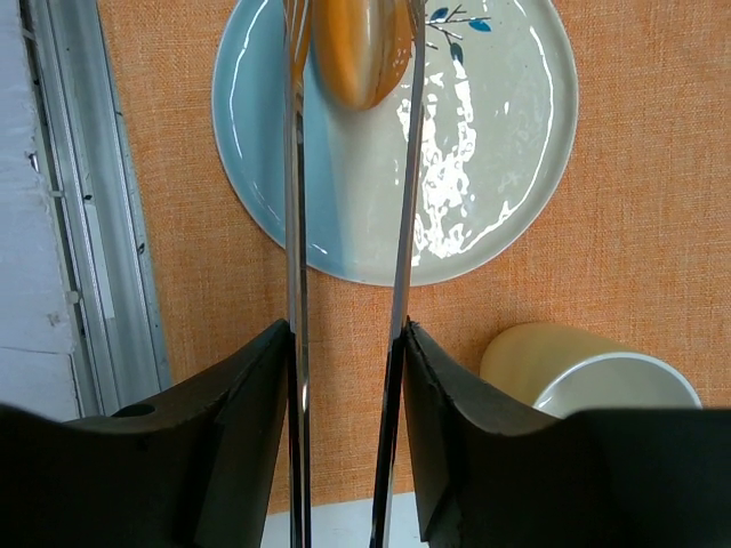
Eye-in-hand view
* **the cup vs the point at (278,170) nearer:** cup
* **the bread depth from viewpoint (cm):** 20.9
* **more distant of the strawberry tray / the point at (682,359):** Not in frame
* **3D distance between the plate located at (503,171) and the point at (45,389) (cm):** 31.8
